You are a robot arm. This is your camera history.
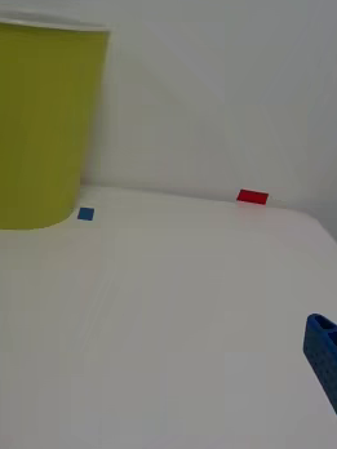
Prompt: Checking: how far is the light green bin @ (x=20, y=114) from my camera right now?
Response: The light green bin @ (x=20, y=114) sits about 50.1cm away.

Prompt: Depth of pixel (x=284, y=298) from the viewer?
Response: Close to 54.0cm.

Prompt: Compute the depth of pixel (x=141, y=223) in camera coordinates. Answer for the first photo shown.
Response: Maybe 64.4cm.

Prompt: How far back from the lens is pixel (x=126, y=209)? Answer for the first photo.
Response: 67.5cm.

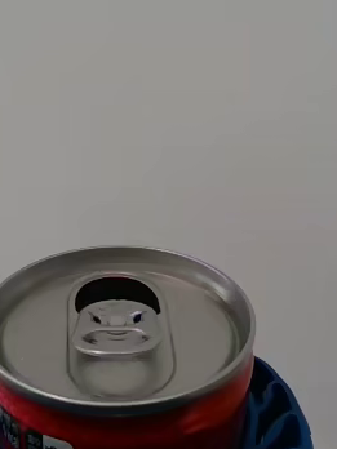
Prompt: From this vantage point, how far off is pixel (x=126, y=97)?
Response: Estimated at 30.3cm.

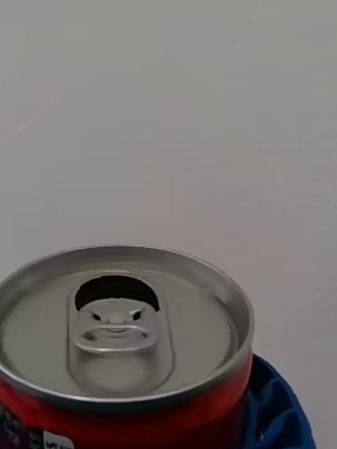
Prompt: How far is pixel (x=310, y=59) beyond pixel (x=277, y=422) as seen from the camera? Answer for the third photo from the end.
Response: 29.6cm, approximately.

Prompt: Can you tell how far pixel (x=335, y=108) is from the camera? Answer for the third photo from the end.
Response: Depth: 71.3cm.

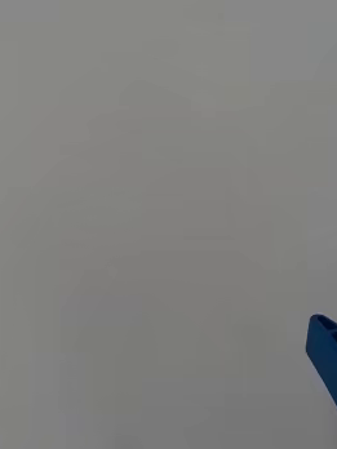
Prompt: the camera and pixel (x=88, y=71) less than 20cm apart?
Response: No.

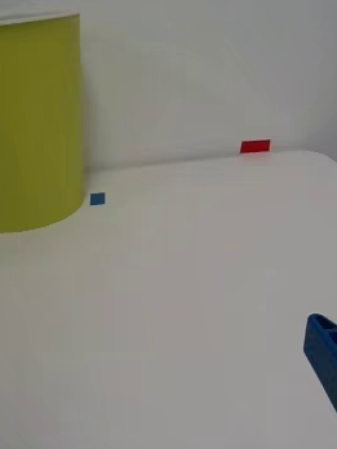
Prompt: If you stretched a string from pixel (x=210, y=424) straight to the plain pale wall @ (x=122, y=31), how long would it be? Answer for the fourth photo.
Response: I'd say 20.2cm.

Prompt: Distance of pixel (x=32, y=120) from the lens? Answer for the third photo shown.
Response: The depth is 22.9cm.

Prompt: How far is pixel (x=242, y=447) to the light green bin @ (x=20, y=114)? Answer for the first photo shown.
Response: 36.1cm or so.

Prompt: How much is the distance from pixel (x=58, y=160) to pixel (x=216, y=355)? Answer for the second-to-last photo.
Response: The distance is about 12.6cm.

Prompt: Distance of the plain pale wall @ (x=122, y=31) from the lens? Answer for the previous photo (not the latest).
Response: It's about 26.1cm away.

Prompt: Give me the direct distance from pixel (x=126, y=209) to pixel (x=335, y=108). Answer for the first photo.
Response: Best guess: 32.0cm.

